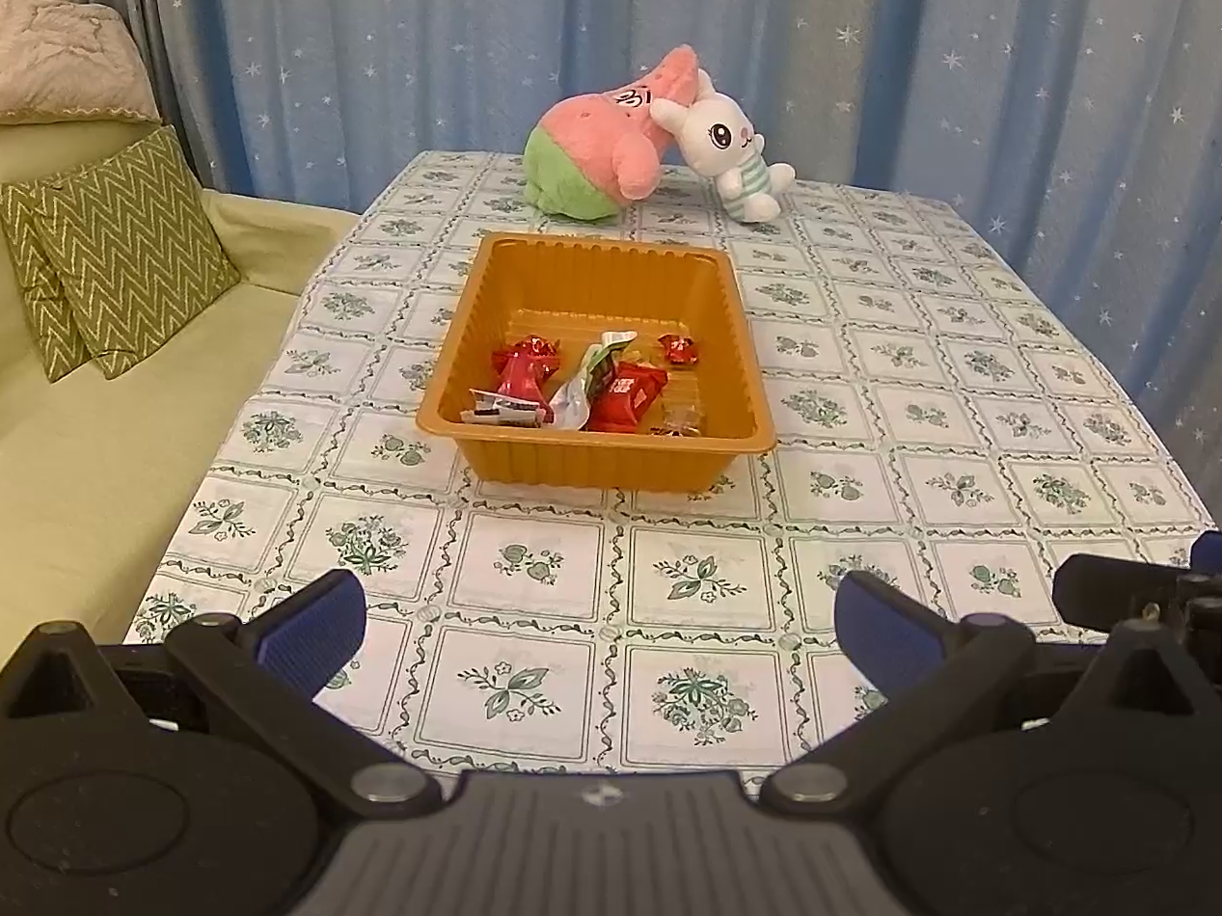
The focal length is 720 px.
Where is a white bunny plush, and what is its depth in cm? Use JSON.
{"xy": [719, 142], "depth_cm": 77.6}
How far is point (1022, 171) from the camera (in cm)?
98.8
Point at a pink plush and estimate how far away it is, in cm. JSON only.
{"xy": [611, 146], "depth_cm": 74.1}
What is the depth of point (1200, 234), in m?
0.887
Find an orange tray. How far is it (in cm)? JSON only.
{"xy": [569, 289], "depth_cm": 63.7}
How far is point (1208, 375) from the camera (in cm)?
104.6
